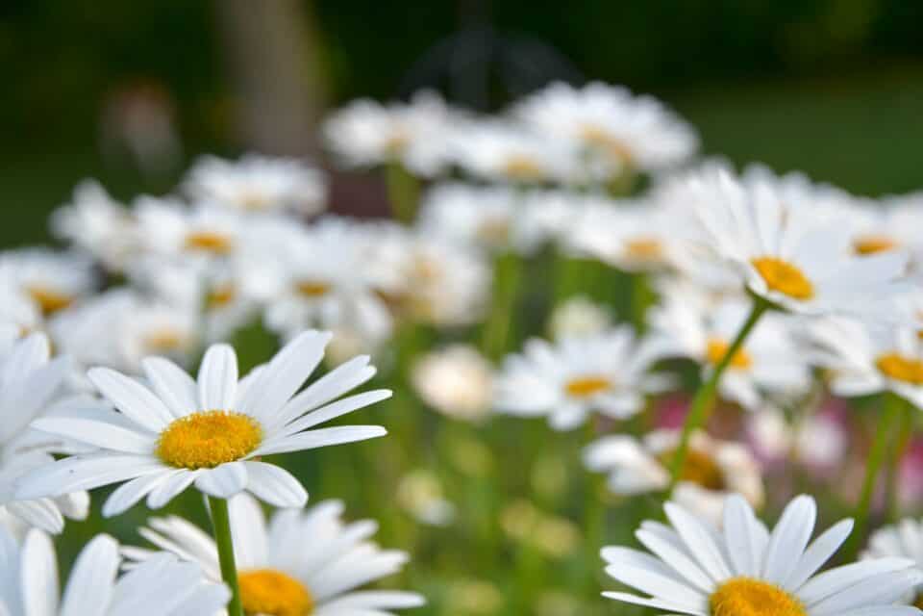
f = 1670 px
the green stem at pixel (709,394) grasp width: 0.4 cm
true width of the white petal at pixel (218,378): 0.8 cm
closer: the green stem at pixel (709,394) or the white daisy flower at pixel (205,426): the white daisy flower
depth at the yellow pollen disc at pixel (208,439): 32.9 cm
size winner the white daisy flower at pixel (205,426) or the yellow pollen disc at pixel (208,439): the white daisy flower
